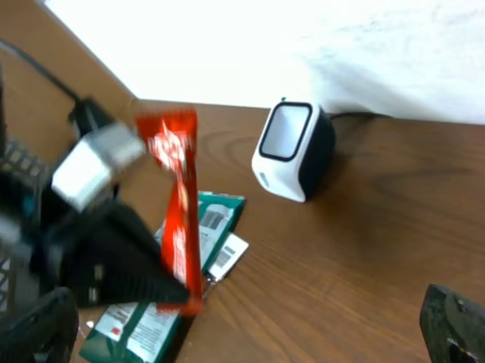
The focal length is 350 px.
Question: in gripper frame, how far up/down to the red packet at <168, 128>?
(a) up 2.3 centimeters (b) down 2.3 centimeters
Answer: (a)

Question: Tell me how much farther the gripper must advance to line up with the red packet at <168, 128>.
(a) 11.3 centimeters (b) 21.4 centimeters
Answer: (a)

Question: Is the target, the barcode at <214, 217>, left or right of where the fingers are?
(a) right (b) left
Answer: (b)

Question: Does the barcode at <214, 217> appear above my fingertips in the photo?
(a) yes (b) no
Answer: (a)

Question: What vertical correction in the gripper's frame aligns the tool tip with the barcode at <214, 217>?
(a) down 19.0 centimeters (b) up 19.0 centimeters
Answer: (a)

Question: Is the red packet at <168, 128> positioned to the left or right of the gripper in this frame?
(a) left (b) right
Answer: (a)

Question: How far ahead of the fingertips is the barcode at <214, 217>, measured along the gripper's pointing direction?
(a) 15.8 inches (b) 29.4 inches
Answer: (a)

